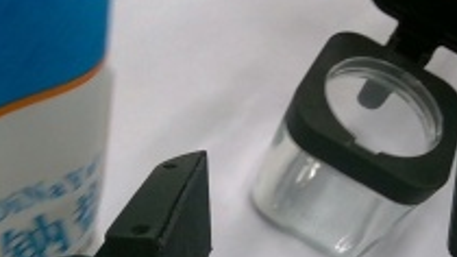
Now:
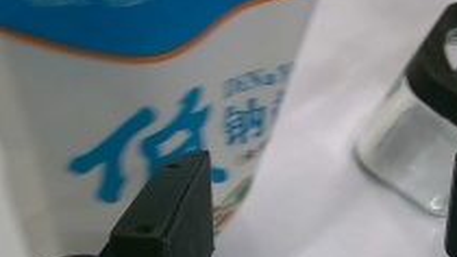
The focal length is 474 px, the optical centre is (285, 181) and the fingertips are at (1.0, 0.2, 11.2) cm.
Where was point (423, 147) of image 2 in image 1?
[321, 188]
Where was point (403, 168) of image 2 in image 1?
[305, 210]
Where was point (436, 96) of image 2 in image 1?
[318, 146]
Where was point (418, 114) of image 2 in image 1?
[305, 162]
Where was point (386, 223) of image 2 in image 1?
out of view
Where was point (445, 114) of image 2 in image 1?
[330, 162]
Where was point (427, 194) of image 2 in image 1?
[333, 237]
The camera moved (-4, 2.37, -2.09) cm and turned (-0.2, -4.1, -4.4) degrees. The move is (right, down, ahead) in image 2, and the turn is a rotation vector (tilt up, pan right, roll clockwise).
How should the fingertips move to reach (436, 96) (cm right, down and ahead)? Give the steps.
Same point in image 1: (318, 146)
Lens distortion: small
With the camera's turn undone = (318, 146) rotated by (0.2, 4.1, 4.4) degrees = (355, 148)
Disparity in x = 355 - 436 = -81 px
Pixels from centre = 355 - 285 = 70 px
Depth = (focal length · move right - pixels from centre · move ahead) / disparity = (474 · (-4) - 70 · (-2.09)) / (-81) = (-1896 - (-146.3)) / (-81) = -1749.7 / (-81) = 21.6 cm
Right of the camera = (x - centre x) · depth / focal length = (436 - 285) · 21.6 / 474 = 6.9 cm
Down from the camera = (y - centre y) · depth / focal length = (96 - 181) · 21.6 / 474 = -3.9 cm
Offset = (right, down, depth) - fingertips = (6.9, -3.9, 21.6) - (1.0, 0.2, 11.2) = (5.9, -4.1, 10.4) cm
Between the fingers? no
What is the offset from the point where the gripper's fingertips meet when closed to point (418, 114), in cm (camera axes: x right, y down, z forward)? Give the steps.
Same point in image 1: (305, 162)
Lens distortion: small
With the camera's turn undone = (305, 162) rotated by (0.2, 4.1, 4.4) degrees = (341, 163)
Disparity in x = 341 - 418 = -77 px
Pixels from centre = 341 - 285 = 56 px
Depth = (focal length · move right - pixels from centre · move ahead) / disparity = (474 · (-4) - 56 · (-2.09)) / (-77) = (-1896 - (-117.04)) / (-77) = -1778.96 / (-77) = 23.1 cm
Right of the camera = (x - centre x) · depth / focal length = (418 - 285) · 23.1 / 474 = 6.5 cm
Down from the camera = (y - centre y) · depth / focal length = (114 - 181) · 23.1 / 474 = -3.3 cm
Offset = (right, down, depth) - fingertips = (6.5, -3.3, 23.1) - (1.0, 0.2, 11.2) = (5.5, -3.5, 11.9) cm
Between the fingers? no
